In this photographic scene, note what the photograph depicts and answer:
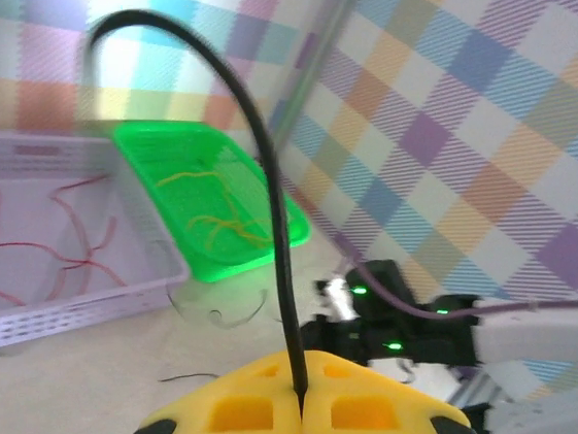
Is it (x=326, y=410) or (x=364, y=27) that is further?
(x=364, y=27)

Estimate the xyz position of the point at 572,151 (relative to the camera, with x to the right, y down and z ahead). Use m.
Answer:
(0.477, -0.111, 0.664)

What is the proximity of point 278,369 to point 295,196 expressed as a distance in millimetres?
1020

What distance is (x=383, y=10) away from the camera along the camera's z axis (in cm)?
85.3

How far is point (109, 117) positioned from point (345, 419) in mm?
789

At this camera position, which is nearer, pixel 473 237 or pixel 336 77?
pixel 473 237

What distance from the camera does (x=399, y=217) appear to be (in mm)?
904

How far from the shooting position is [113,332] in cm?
55.1

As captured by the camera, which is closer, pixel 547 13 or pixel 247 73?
pixel 547 13

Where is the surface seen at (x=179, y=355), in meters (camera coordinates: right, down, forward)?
(-0.153, 0.193, 0.567)

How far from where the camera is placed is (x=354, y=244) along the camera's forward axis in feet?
3.264

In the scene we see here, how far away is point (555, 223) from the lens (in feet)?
2.291

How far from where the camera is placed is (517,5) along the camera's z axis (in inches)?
26.88

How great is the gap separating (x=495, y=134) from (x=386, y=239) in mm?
321

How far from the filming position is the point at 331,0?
0.894 meters

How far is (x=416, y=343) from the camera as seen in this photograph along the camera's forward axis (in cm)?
45.9

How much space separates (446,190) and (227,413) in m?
0.827

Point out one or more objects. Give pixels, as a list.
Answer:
- black cable [275, 194]
